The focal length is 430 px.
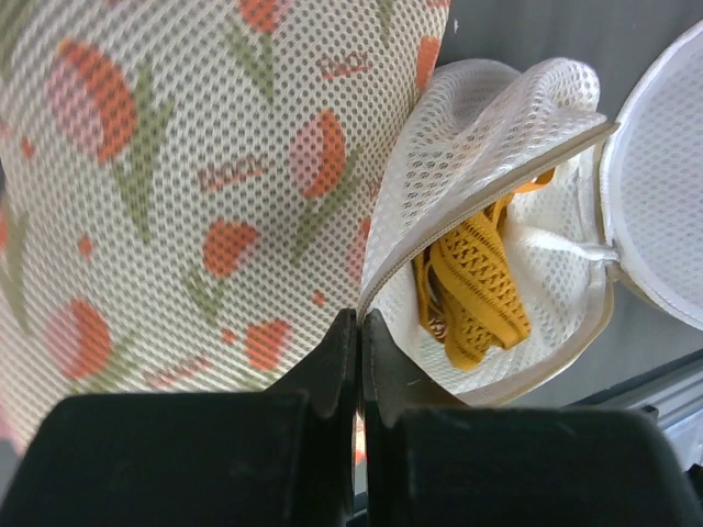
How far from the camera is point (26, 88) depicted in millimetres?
112

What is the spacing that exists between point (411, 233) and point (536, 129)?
5.8cm

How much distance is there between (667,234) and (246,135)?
22.1 centimetres

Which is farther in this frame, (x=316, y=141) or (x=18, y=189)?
(x=316, y=141)

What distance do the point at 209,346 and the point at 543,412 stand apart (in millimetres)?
139

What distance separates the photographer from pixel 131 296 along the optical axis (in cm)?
13.6

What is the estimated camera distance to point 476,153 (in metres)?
0.152

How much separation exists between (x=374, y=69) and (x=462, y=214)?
0.071 meters

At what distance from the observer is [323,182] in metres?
0.160

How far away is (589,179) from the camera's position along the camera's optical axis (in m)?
0.225

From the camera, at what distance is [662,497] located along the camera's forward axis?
0.095 ft

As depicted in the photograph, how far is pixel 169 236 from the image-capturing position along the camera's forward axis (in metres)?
0.135

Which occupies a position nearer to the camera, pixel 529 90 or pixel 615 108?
pixel 529 90

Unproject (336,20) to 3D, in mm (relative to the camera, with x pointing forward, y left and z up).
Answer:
(149, 7, 85)

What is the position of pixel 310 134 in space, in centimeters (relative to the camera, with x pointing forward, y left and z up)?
(15.2, 1.7, 4.6)

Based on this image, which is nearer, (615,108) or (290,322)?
(290,322)

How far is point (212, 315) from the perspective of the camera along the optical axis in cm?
15.0
